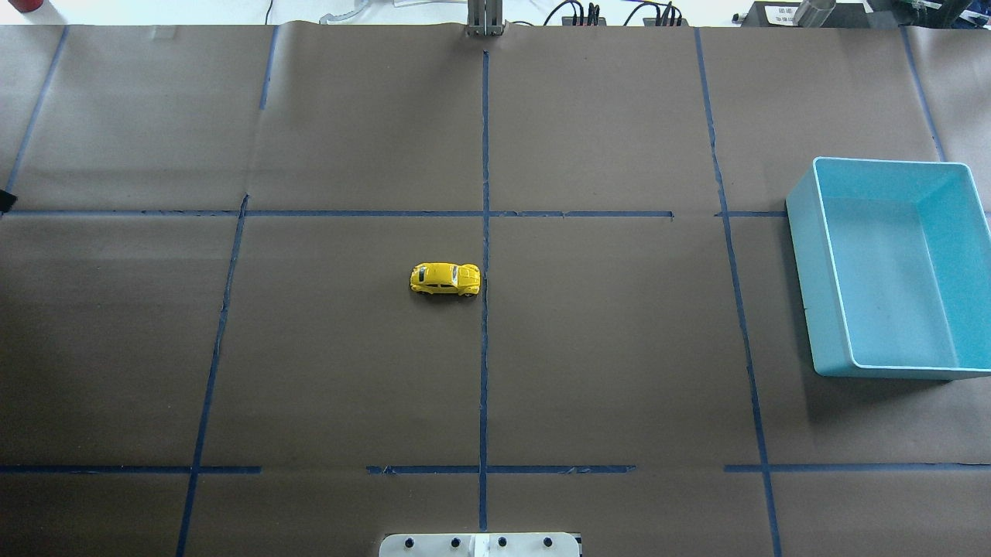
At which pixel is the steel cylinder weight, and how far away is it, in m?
(810, 13), 1.076 m
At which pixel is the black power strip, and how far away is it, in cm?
(566, 14), 118.3 cm
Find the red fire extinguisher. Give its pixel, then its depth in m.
(22, 5), 1.168 m
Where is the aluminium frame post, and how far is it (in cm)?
(485, 18), 99.1 cm
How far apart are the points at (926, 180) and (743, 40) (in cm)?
40.4
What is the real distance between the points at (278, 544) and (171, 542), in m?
0.140
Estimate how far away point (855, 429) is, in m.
0.786
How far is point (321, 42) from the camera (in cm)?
102.5
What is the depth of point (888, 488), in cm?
75.5
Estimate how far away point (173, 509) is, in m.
0.734
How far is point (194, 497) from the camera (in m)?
0.738
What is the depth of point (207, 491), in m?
0.739
